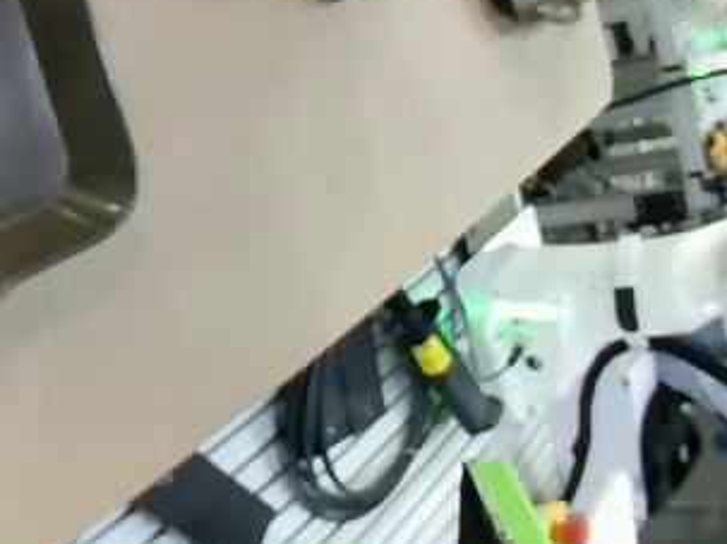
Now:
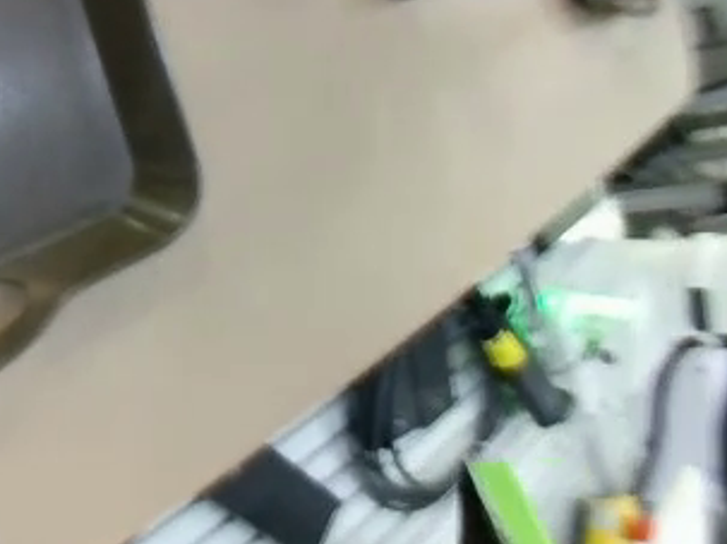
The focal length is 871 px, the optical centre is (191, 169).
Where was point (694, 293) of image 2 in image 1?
[621, 293]
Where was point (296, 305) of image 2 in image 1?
[231, 305]
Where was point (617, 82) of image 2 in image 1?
[542, 90]
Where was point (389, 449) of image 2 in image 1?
[322, 457]
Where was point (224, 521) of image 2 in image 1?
[157, 533]
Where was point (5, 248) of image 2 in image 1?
out of view
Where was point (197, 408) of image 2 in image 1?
[135, 408]
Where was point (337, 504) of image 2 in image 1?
[270, 514]
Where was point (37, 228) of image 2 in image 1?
out of view
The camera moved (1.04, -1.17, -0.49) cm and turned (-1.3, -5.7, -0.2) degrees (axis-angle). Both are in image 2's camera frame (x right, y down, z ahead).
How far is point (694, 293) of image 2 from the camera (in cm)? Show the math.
Match in image 1: (621, 293)
Lens distortion: too large to triangulate
Estimated depth ~ 81.8 cm
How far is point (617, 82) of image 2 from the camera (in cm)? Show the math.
Match in image 1: (542, 90)
Lens distortion: too large to triangulate
Estimated depth ~ 79.5 cm
